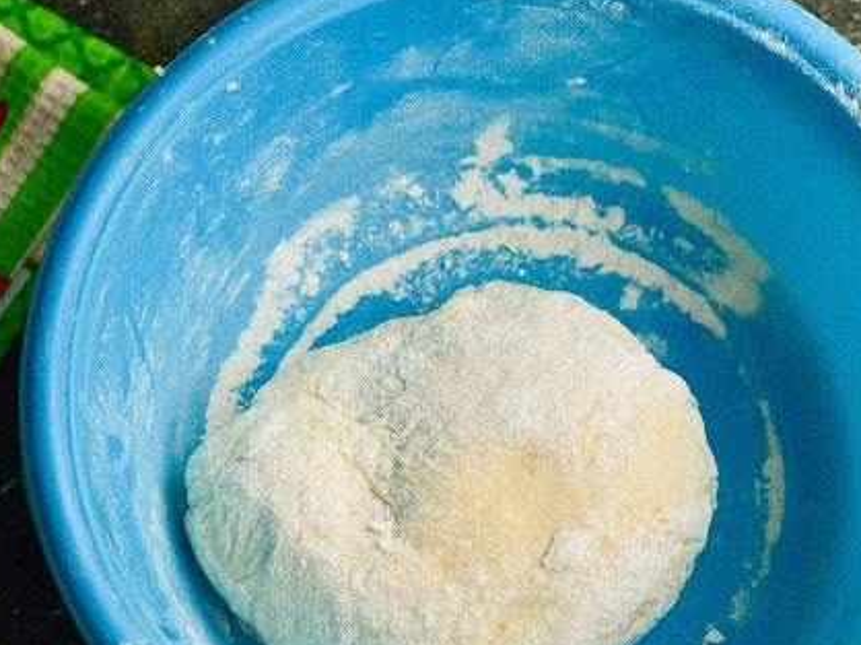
> Camera-to-ball of dough range? Report lengths in meters.
Roughly 0.496 metres.
> camera to pixel (548, 345) distance pls
Report lengths in meters.
Roughly 0.511 metres.
> Is pixel (787, 442) less than 0.37 metres out from the lens? (yes/no)
No.
> How far is pixel (746, 264) from where the picture was taken? Report lengths in meters.
Roughly 0.554 metres.
